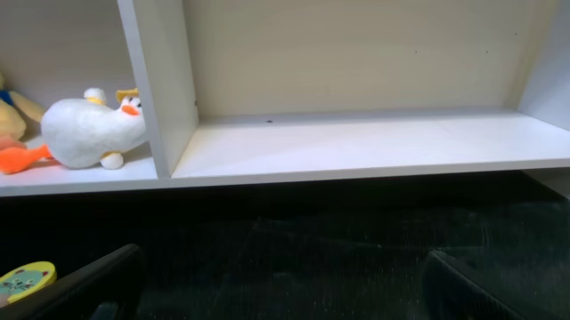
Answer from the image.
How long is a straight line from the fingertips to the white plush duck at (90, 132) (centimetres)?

29.1

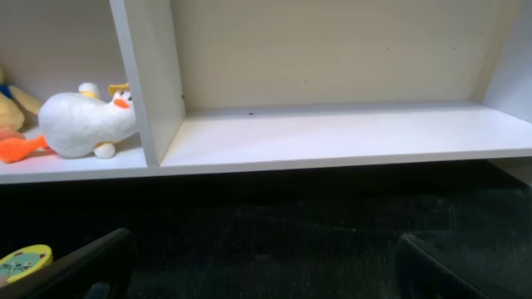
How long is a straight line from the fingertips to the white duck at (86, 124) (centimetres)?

29.0

